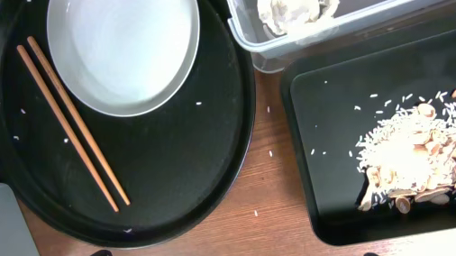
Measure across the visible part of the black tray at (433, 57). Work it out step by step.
Real span ≈ 19.5 cm
Edge pixels: (400, 30), (431, 230)
Span in the image = √((431 - 400)² + (230 - 30)²) = 202 px
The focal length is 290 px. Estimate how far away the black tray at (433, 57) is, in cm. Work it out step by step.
Depth = focal length · real span / span in the image = 290 · 19.5 / 202 = 28.0 cm
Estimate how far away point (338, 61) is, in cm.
29.7
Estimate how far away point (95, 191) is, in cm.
38.2
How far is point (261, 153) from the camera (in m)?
0.331
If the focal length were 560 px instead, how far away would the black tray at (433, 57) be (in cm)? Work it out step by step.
Depth = focal length · real span / span in the image = 560 · 19.5 / 202 = 54.1 cm
